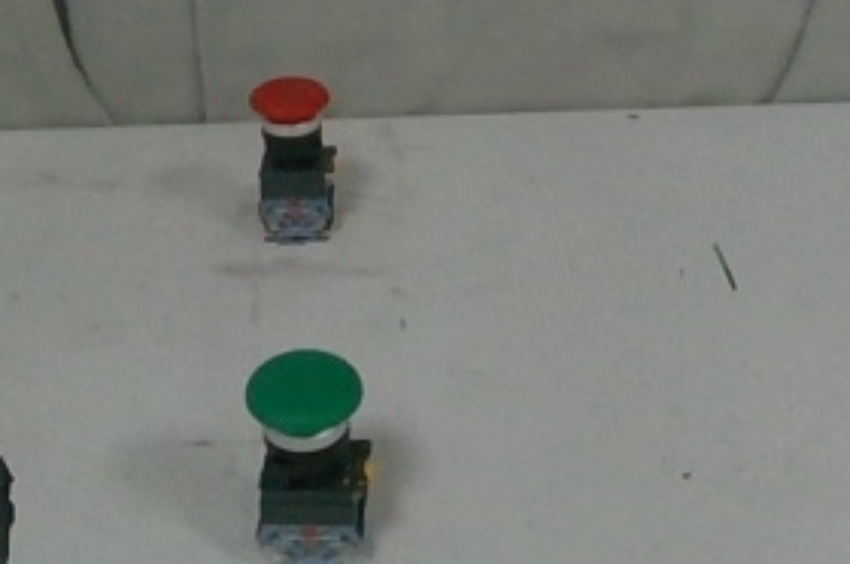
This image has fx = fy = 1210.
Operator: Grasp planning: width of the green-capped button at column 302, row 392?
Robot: About 0.037 meters
